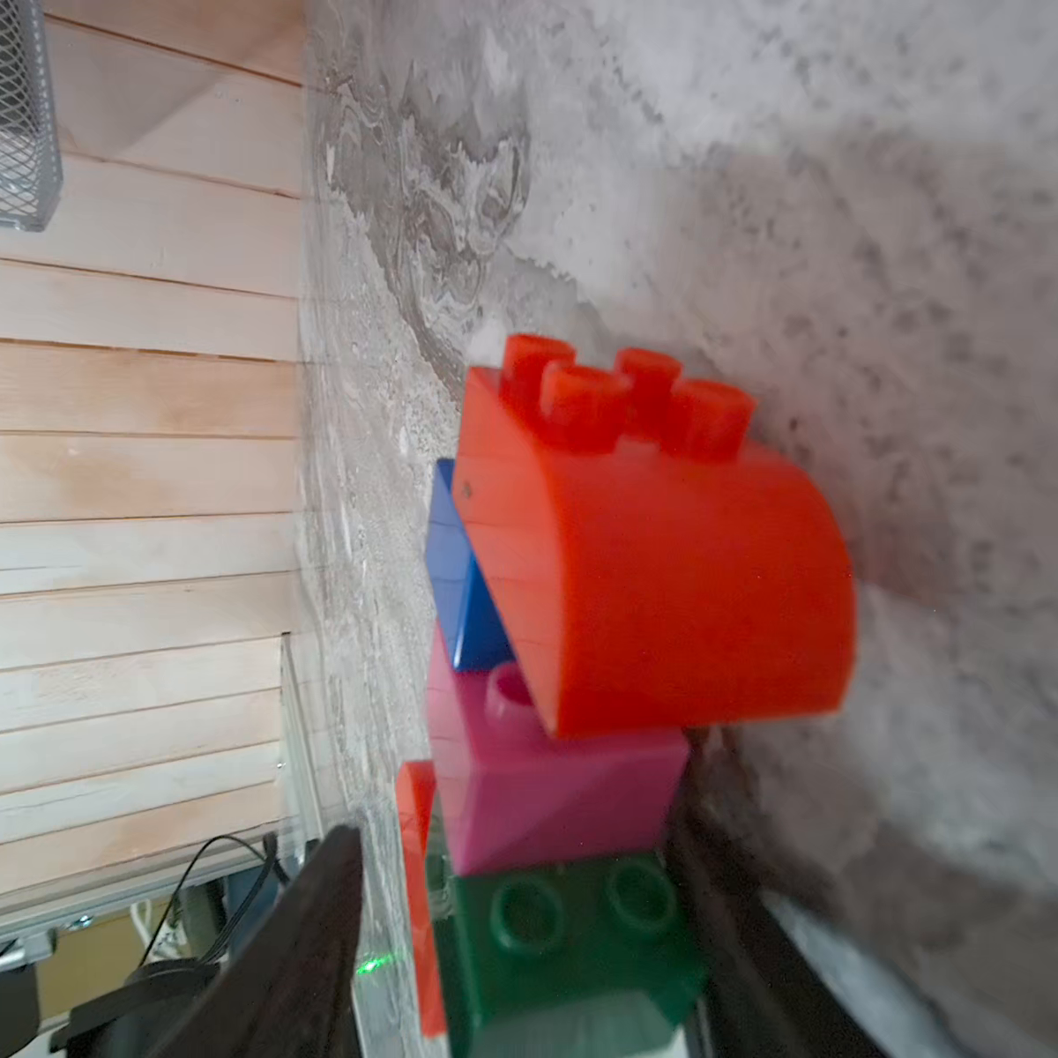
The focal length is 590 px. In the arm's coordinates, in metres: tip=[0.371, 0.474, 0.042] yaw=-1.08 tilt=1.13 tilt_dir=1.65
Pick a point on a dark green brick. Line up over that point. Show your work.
Dark green brick: at (567, 944)
Where the gripper would land: (639, 821)
Gap right in the picture ≈ 0.022 m (as if seen from straight overhead; perspective puts the point's pixel left of the landing spot)
Gap up in the picture ≈ 0.003 m
Picture right, in the arm's axes = (cos(yaw), sin(yaw)) = (cos(-1.08), sin(-1.08)) = (0.471, -0.882)
Picture up, in the arm's axes = (-sin(yaw), cos(yaw)) = (0.882, 0.471)
Move = gap right × picture right + gap up × picture up = 0.022 × (0.471, -0.882) + 0.003 × (0.882, 0.471) = (0.013, -0.018) m
Target = tip + move = (0.371, 0.474) + (0.013, -0.018) = (0.384, 0.456) m
Distance to move = √(0.013² + (-0.018)²) = 0.022 m
Lined up before the move (within 0.02 m)? 0.022 ≥ 0.02, so no
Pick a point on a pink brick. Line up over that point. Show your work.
Pink brick: at (560, 804)
Where the gripper would land: (639, 821)
Gap right in the picture ≈ 0.019 m (as if seen from straight overhead; perspective puts the point's pixel left of the landing spot)
Gap up in the picture ≈ 0.018 m
Picture right, in the arm's axes = (cos(yaw), sin(yaw)) = (cos(-1.08), sin(-1.08)) = (0.471, -0.882)
Picture up, in the arm's axes = (-sin(yaw), cos(yaw)) = (0.882, 0.471)
Move = gap right × picture right + gap up × picture up = 0.019 × (0.471, -0.882) + 0.018 × (0.882, 0.471) = (0.025, -0.008) m
Target = tip + move = (0.371, 0.474) + (0.025, -0.008) = (0.396, 0.466) m
Distance to move = √(0.025² + (-0.008)²) = 0.026 m
Lined up before the move (within 0.02 m)? 0.026 ≥ 0.02, so no
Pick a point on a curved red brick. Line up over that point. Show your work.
Curved red brick: at (661, 588)
Where the gripper would land: (639, 821)
Gap right in the picture ≈ 0.034 m
Gap up in the picture ≈ 0.047 m
Picture right, in the arm's axes = (cos(yaw), sin(yaw)) = (cos(-1.08), sin(-1.08)) = (0.471, -0.882)
Picture up, in the arm's axes = (-sin(yaw), cos(yaw)) = (0.882, 0.471)
Move = gap right × picture right + gap up × picture up = 0.034 × (0.471, -0.882) + 0.047 × (0.882, 0.471) = (0.057, -0.008) m
Target = tip + move = (0.371, 0.474) + (0.057, -0.008) = (0.428, 0.466) m
Distance to move = √(0.057² + (-0.008)²) = 0.058 m
Lined up before the move (within 0.02 m)? 0.058 ≥ 0.02, so no
